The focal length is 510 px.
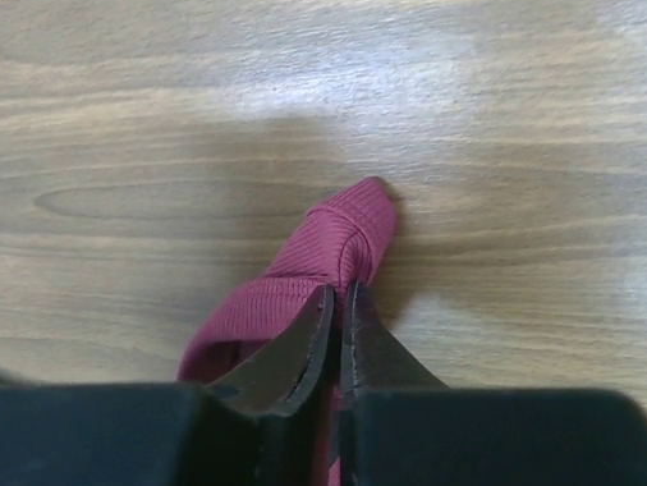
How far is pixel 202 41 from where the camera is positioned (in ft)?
0.56

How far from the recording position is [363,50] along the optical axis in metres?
0.15

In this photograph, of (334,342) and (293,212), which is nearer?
(334,342)

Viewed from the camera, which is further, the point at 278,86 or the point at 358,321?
the point at 278,86

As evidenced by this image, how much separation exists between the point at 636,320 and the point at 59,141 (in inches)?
8.57

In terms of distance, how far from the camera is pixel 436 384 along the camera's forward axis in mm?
82

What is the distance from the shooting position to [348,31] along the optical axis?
149 mm

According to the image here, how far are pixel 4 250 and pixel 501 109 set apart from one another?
22.7cm

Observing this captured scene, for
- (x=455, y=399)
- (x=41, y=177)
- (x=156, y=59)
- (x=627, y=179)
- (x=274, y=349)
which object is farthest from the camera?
(x=41, y=177)

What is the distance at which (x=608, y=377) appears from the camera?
151mm

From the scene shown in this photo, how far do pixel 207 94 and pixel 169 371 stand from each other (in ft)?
0.40

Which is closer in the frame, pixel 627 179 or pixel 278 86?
pixel 627 179

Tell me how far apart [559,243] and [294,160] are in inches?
3.45

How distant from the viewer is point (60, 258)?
23.0 centimetres

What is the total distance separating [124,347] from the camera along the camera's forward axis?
23.2 centimetres

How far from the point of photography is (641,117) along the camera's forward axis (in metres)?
0.13

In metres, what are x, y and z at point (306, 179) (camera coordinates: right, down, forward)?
(-0.006, -0.021, 0.170)

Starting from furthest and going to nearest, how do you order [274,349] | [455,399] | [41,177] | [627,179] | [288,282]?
[41,177]
[288,282]
[627,179]
[274,349]
[455,399]

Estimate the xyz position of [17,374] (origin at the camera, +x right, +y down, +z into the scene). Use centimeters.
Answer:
(-15.6, 6.7, 27.0)

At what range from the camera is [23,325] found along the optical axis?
25.5 cm

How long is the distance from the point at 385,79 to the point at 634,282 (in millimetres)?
94

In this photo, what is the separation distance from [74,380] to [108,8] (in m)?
0.17

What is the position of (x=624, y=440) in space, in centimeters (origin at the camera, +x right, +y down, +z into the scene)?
(1.9, 1.2, 3.0)
